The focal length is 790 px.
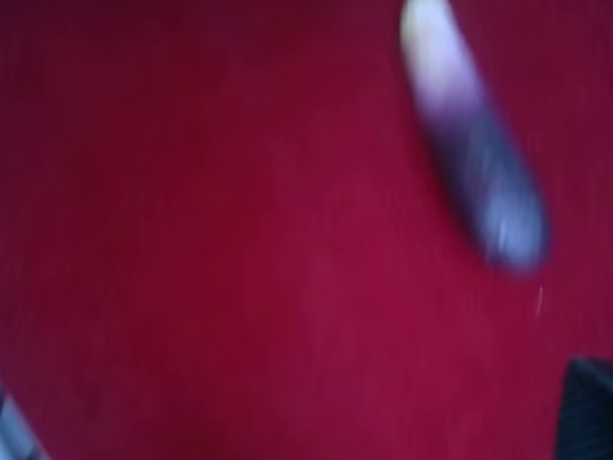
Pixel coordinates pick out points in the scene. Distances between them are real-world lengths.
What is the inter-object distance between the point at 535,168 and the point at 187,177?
0.18 meters

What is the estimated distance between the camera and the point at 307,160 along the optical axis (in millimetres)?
414

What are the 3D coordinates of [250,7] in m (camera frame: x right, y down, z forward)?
(-0.029, -0.114, 0.414)

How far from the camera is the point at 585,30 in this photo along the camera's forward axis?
1.426 feet

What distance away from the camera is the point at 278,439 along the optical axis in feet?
1.34

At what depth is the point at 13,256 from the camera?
0.40m

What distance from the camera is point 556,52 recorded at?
43.2 cm

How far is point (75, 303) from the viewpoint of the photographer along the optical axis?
0.40m

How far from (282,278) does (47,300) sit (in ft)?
0.39

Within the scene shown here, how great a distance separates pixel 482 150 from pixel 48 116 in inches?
8.48

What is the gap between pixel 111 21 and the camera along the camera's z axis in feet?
1.33

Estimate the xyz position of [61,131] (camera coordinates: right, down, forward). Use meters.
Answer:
(-0.122, -0.049, 0.401)

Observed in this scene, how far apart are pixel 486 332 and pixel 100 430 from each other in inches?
8.08

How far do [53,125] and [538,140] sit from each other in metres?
0.25

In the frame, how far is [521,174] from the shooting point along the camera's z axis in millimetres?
394

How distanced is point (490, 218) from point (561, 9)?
0.13 meters

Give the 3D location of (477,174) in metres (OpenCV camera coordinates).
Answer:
(0.084, -0.027, 0.395)

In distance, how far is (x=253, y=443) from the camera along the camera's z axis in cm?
40.6
